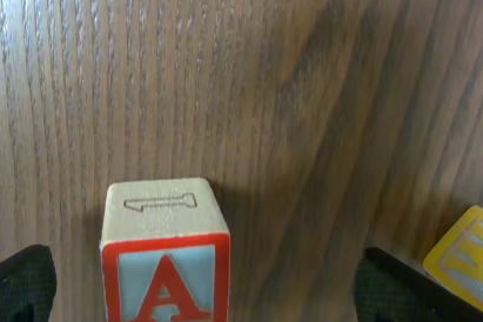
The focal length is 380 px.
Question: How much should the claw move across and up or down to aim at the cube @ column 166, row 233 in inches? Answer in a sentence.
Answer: The end effector points straight at the cube @ column 166, row 233 after shifting 0.3 inches left and 0.5 inches up.

